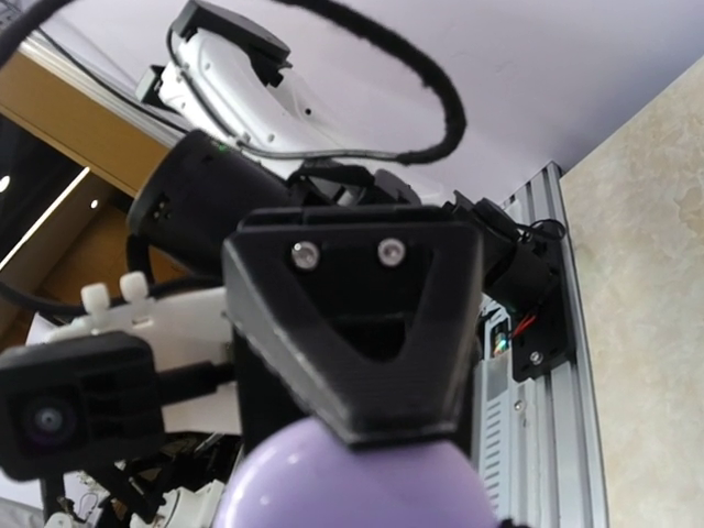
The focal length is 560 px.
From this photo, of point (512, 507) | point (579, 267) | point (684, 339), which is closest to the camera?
point (684, 339)

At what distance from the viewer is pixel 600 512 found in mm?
353

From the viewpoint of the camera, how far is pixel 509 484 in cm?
44.5

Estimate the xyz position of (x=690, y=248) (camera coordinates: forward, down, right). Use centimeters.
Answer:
(41.3, -1.3, 27.9)

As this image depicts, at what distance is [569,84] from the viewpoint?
0.62 m

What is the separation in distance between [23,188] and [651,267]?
10.870 ft

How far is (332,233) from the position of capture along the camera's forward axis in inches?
5.58

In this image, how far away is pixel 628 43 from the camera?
1.881 feet

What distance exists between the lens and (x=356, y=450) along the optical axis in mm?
81

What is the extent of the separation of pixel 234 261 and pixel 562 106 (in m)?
0.62

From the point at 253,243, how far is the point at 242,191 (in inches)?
3.55

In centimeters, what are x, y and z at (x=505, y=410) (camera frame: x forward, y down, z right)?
(50.6, 13.7, 14.9)

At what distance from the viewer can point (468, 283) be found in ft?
0.40

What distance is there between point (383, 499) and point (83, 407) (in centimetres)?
10.6

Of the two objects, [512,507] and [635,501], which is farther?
[512,507]

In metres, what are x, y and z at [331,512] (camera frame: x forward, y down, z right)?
(0.077, 0.036, -0.002)

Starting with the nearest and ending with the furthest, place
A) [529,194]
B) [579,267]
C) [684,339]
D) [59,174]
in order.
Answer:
[684,339], [579,267], [529,194], [59,174]

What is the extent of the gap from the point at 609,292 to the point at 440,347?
0.43m

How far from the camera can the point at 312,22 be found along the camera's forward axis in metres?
0.65

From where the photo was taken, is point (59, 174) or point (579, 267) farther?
point (59, 174)

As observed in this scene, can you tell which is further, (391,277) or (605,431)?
(605,431)

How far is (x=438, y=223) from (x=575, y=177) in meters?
0.55

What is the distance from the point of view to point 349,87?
2.307 feet
